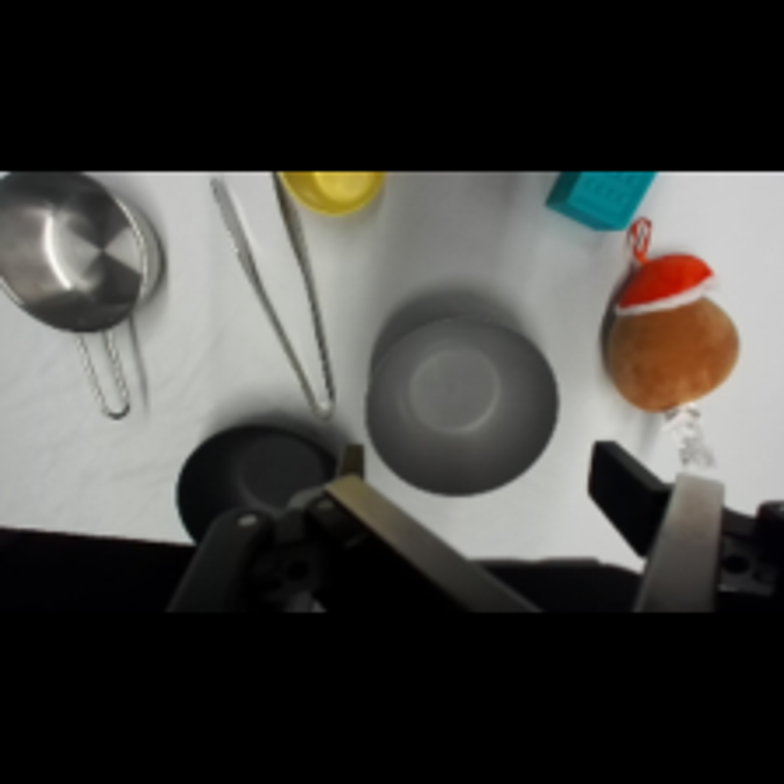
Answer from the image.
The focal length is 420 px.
The real width of the grey bowl is roughly 0.175 metres.
Of the two, the yellow cup and the grey bowl, the farther is the grey bowl.
From the look of it, the blue cube is 0.337 metres from the camera.
